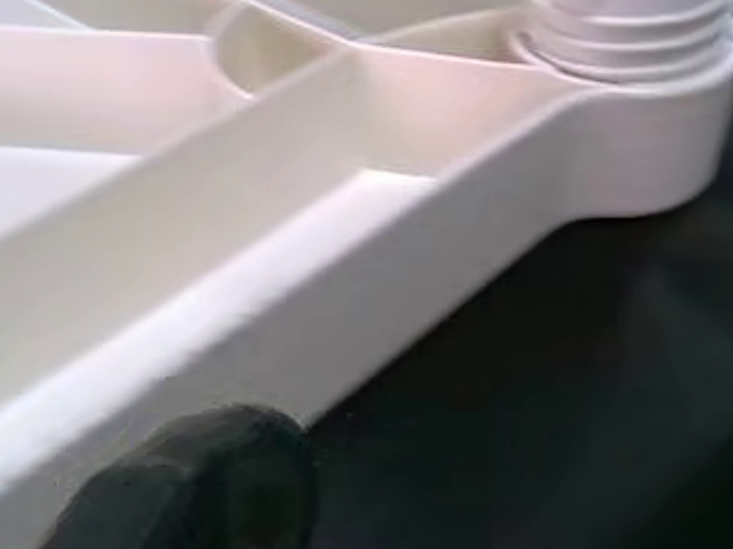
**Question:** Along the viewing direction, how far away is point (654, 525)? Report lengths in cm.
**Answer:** 15.2 centimeters

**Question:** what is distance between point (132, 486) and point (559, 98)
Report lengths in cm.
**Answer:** 13.6 centimeters

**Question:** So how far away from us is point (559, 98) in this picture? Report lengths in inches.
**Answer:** 7.4 inches

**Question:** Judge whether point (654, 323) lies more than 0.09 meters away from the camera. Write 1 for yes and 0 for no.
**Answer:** 1

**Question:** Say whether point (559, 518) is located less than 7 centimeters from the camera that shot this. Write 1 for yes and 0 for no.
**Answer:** 0

